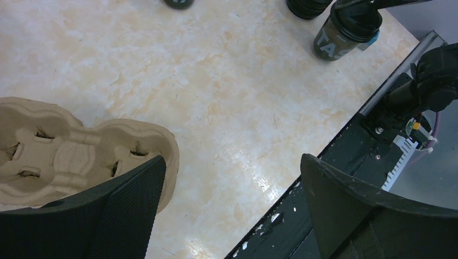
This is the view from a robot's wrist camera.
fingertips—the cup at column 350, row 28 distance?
0.355 m

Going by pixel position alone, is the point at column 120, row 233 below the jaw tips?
yes

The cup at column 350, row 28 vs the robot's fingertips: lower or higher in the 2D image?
higher

